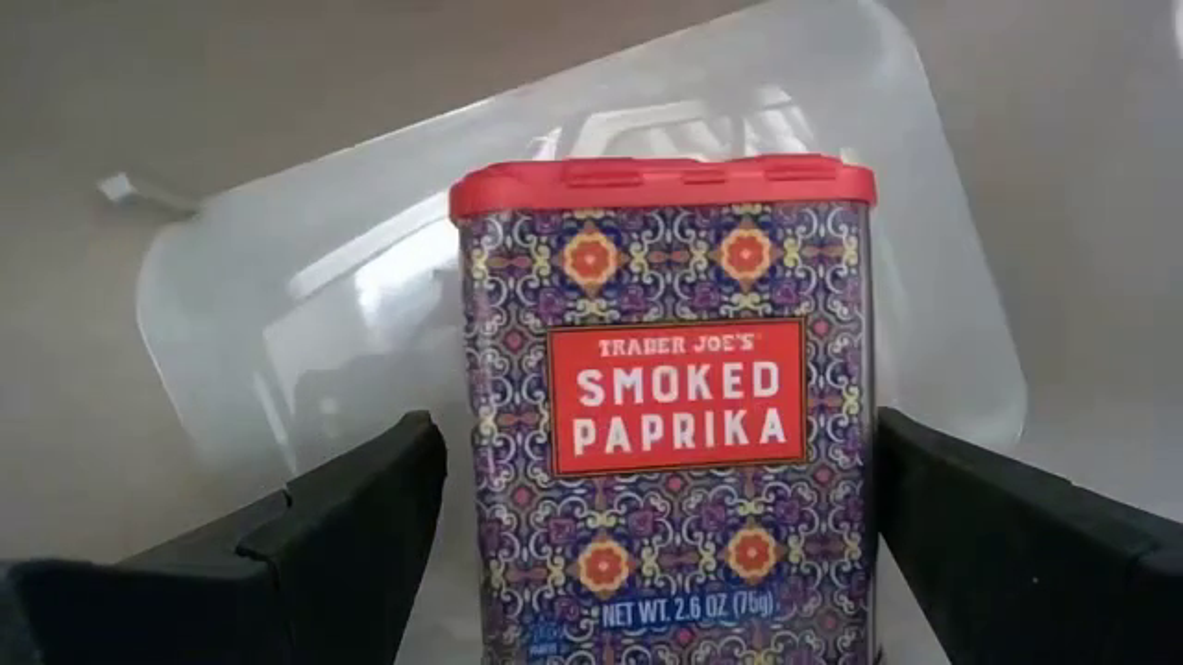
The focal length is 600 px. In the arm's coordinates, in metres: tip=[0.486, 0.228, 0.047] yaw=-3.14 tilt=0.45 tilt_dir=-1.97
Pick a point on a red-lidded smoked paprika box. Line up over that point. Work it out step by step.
Red-lidded smoked paprika box: at (675, 396)
Spot straight below the gripper: (652, 441)
Error right in the image ~ -0.004 m
Error up in the image ~ 0.009 m
Image right, in the arm's axes = (cos(yaw), sin(yaw)) = (cos(-3.14), sin(-3.14)) = (-1.000, -0.002)
Image up, in the arm's axes = (-sin(yaw), cos(yaw)) = (0.002, -1.000)
Move = error right * image right + error up * image up = -0.004 * (-1.000, -0.002) + 0.009 * (0.002, -1.000) = (0.004, -0.009) m
Goal = tip + move = (0.486, 0.228) + (0.004, -0.009) = (0.490, 0.219) m
Length of the move = sqrt(0.004**2 + (-0.009)**2) = 0.010 m
Lined up before moving (within 0.02 m)? 0.010 < 0.02, so yes
